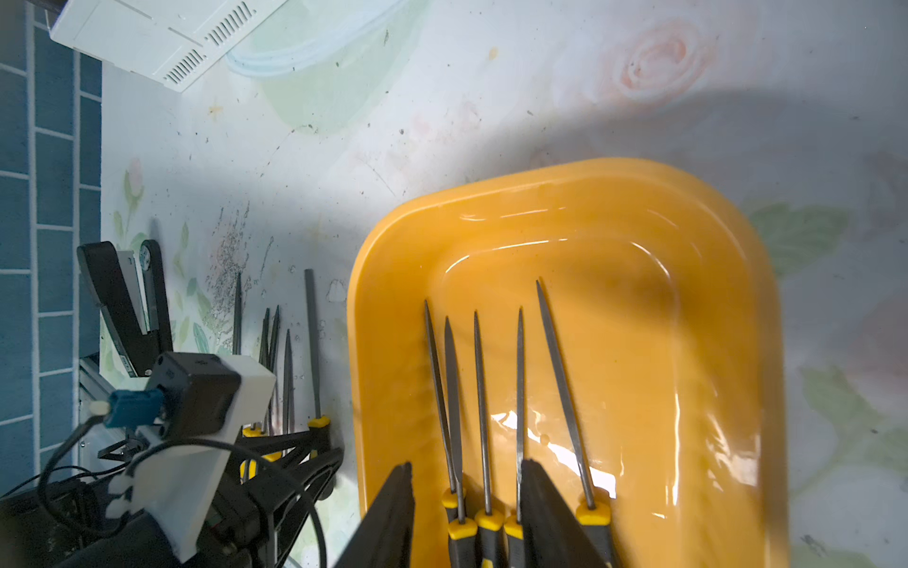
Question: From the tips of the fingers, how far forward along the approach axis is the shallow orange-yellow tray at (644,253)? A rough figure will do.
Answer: Something like 3 in.

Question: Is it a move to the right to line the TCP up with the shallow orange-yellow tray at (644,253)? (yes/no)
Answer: Yes.

